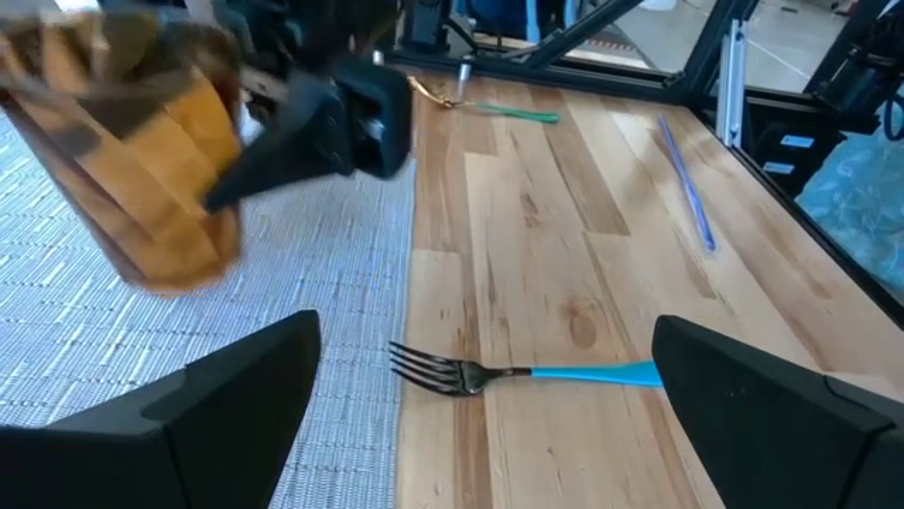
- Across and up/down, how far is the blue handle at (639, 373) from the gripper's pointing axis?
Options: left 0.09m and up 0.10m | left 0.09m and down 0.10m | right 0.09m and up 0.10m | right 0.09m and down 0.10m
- right 0.09m and down 0.10m
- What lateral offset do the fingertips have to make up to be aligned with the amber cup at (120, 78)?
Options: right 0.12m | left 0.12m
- left 0.12m
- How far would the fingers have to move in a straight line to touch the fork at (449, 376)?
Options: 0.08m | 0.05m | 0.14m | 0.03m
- 0.14m
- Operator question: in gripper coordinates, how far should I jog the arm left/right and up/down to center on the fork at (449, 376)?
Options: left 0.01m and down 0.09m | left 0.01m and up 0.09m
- left 0.01m and down 0.09m
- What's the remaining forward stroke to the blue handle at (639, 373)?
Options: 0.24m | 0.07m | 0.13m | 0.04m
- 0.13m
